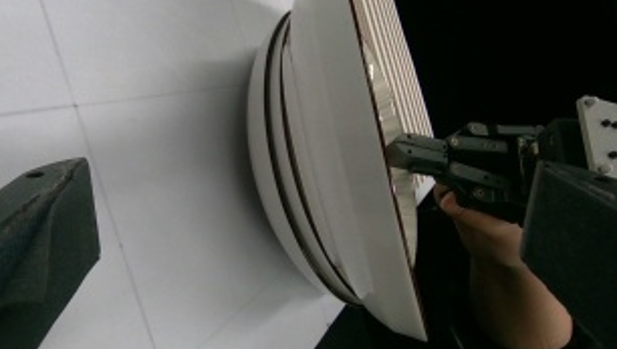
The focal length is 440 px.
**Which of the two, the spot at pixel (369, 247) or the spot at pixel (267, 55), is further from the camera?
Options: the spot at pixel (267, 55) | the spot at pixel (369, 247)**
the spot at pixel (267, 55)

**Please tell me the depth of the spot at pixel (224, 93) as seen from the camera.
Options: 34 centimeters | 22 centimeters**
22 centimeters

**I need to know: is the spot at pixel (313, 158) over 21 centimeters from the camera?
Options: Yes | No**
No

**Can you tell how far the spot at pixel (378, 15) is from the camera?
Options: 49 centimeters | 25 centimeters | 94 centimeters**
49 centimeters

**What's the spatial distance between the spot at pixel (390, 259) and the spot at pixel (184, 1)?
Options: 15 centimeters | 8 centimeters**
15 centimeters

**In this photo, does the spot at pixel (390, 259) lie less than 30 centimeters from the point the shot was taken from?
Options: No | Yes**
Yes

